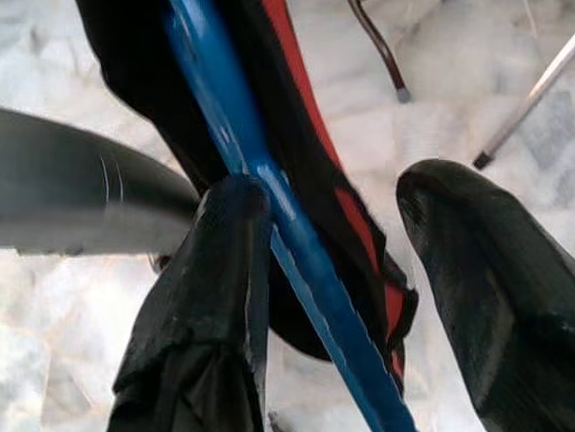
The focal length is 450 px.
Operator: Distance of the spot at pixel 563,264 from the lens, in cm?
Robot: 6 centimetres from the camera.
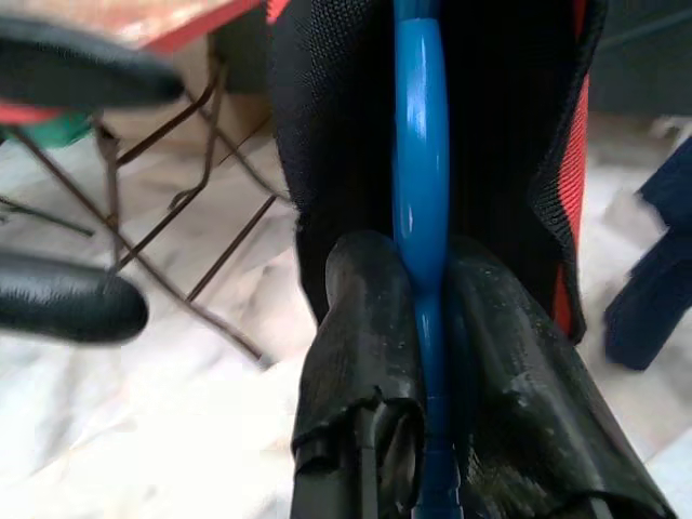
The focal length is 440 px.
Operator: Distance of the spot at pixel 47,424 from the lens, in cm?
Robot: 92 centimetres from the camera.
